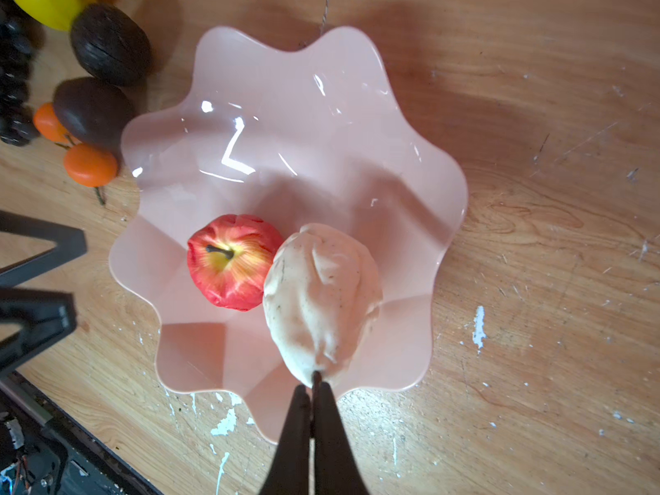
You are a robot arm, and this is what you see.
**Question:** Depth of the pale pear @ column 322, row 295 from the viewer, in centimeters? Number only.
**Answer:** 12.4

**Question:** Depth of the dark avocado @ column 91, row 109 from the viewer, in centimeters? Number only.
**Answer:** 23.3

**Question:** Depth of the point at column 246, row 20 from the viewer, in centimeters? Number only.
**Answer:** 24.0

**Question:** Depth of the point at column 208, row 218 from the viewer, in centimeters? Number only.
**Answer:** 24.4

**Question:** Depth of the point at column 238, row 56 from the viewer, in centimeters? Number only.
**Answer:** 18.2

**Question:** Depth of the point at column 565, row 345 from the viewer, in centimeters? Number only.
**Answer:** 19.9

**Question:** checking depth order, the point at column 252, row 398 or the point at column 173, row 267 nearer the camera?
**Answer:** point at column 252, row 398

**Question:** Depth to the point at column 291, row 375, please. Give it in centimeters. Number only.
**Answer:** 20.6

